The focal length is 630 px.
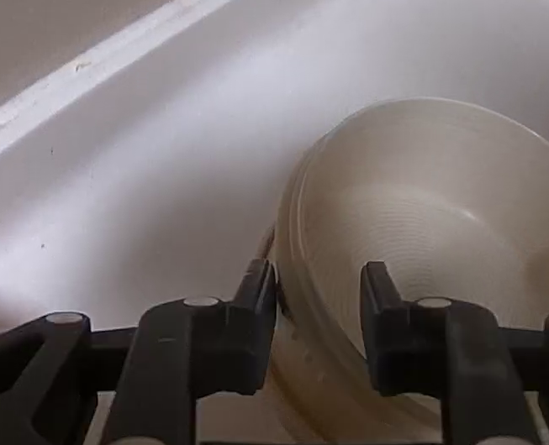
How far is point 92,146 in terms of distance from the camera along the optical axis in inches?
10.84

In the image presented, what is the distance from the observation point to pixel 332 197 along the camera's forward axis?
19.9cm

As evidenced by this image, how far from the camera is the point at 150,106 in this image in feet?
0.98

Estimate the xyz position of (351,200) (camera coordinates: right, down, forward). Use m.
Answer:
(0.025, -0.007, 0.205)

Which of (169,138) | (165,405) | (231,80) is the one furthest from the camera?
(231,80)

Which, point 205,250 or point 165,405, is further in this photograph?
point 205,250

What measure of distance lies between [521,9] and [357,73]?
19.1 cm

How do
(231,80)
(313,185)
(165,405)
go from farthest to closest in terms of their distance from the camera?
(231,80) → (313,185) → (165,405)

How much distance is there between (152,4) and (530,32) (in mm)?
310

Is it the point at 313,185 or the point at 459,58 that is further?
the point at 459,58

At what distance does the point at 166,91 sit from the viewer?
0.993 feet

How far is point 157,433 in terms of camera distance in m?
0.07

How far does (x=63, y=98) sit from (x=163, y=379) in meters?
0.19

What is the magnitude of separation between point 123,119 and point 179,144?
0.119 feet

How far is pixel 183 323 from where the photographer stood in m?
0.10

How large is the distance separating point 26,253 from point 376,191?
151mm

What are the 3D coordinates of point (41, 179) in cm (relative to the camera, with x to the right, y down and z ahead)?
(-10.0, -1.6, 25.6)

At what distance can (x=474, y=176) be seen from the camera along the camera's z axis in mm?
213

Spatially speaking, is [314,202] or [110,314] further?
[110,314]

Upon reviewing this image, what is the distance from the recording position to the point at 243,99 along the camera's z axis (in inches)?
13.38

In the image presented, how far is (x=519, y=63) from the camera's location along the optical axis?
0.41 metres

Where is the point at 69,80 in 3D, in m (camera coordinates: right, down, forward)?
(-0.086, -0.057, 0.246)
